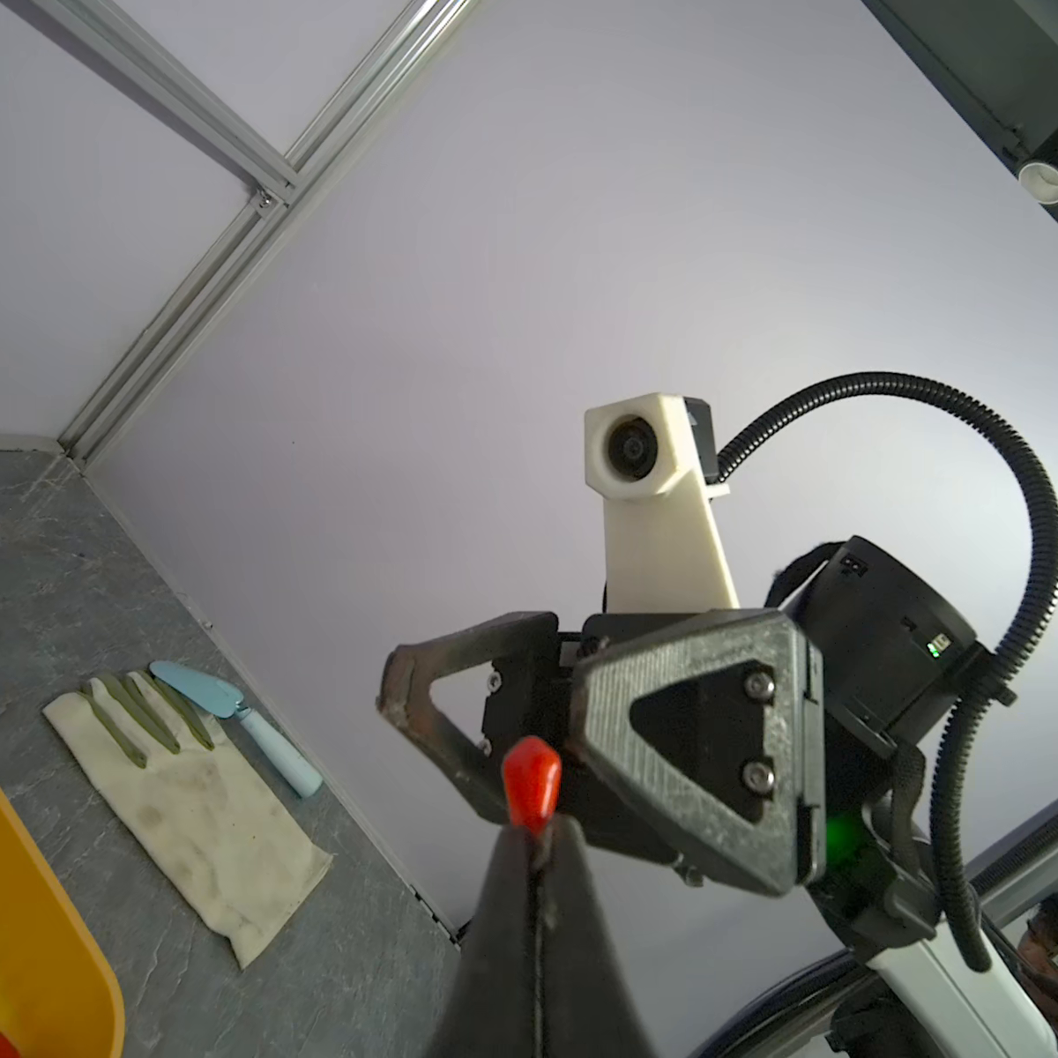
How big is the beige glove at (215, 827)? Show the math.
Real size ≈ 25.2 cm
Opposite edges: (93, 680), (290, 916)
Size in pixels = √((290 - 93)² + (916 - 680)²) = 307 px
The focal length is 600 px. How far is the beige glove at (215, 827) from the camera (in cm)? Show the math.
Distance from the camera = focal length × real size / size in pixels = 600 × 25.2 / 307 = 49.3 cm
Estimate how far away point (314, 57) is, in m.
0.597
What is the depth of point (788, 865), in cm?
12.3
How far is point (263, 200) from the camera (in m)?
0.671
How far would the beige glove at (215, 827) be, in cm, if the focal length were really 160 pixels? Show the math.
Distance from the camera = focal length × real size / size in pixels = 160 × 25.2 / 307 = 13.1 cm
